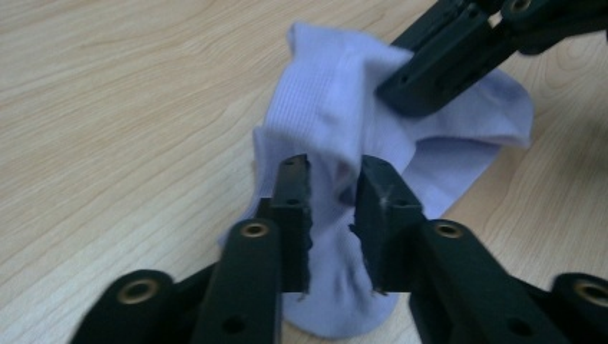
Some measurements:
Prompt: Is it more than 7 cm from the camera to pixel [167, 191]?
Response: Yes.

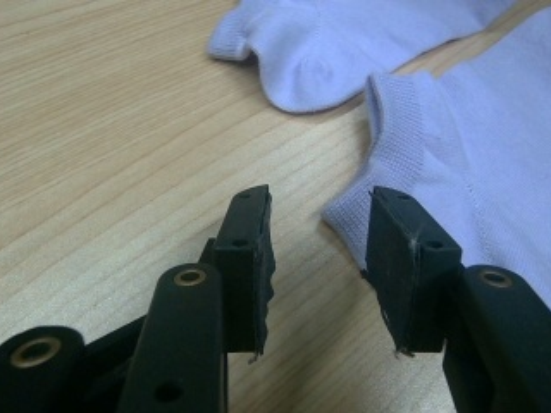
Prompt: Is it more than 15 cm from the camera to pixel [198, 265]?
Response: No.

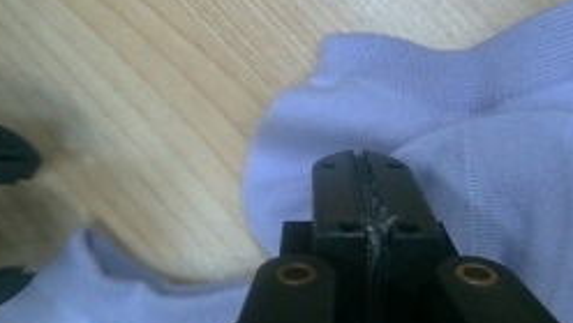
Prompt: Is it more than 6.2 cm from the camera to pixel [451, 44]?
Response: Yes.

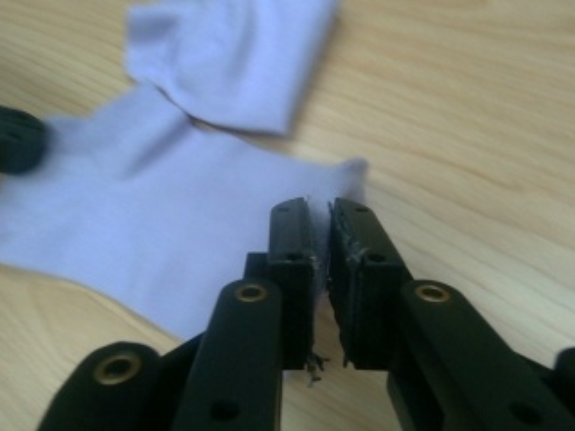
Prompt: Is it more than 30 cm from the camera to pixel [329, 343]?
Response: No.

